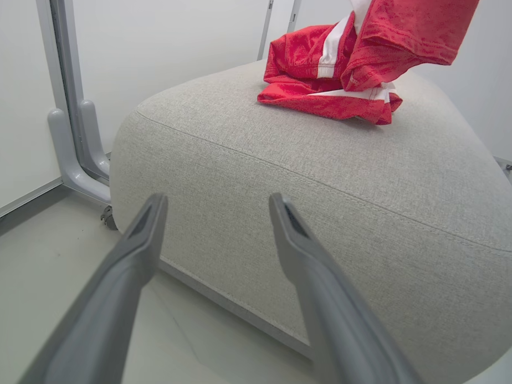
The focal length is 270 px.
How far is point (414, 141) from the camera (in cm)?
33.6
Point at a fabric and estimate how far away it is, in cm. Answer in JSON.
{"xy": [416, 216], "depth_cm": 25.6}
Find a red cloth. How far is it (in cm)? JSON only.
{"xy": [333, 67], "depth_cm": 33.2}
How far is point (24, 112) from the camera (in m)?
0.509
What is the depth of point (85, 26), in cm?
55.3
